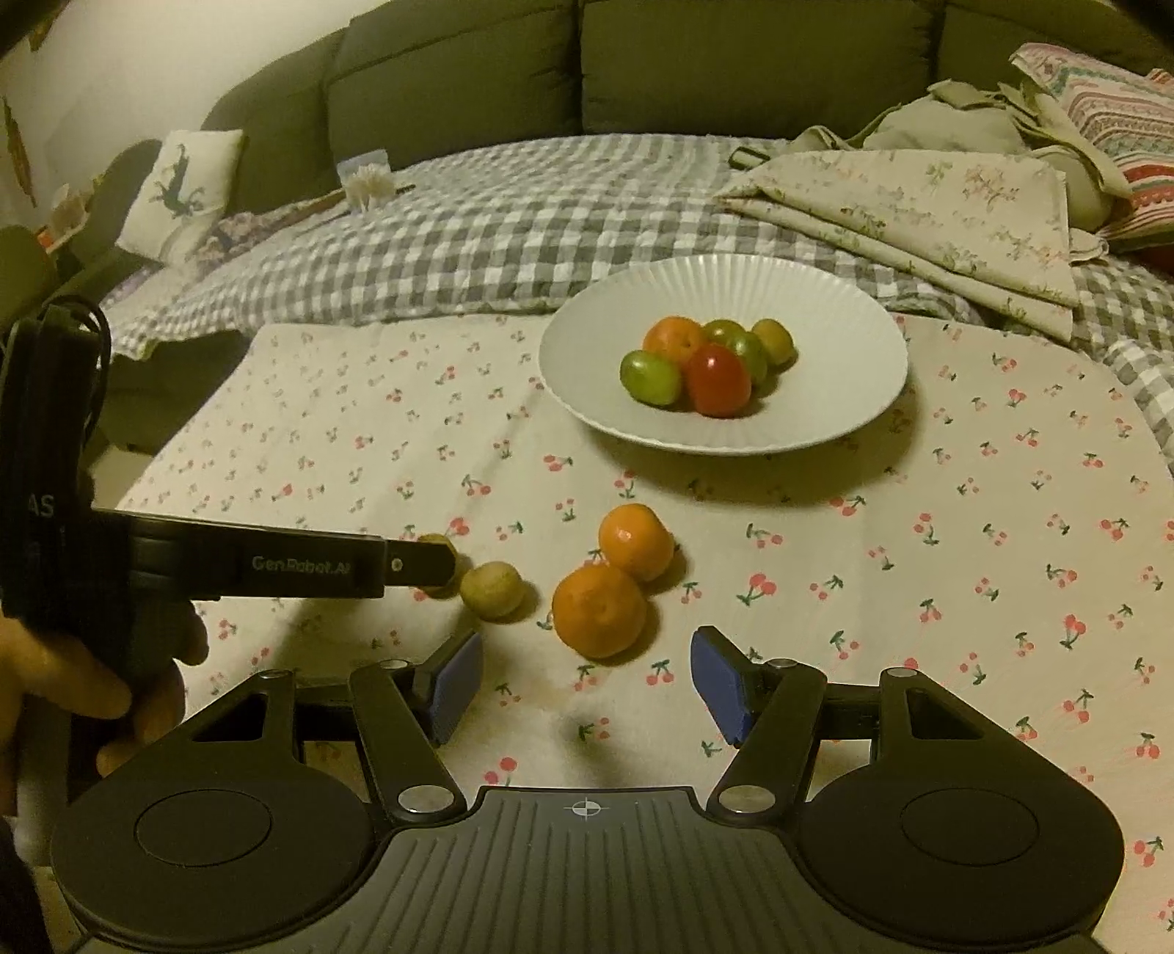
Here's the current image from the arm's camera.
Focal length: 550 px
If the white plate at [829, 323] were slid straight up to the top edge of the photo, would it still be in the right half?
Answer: yes
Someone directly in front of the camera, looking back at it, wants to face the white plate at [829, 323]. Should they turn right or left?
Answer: left
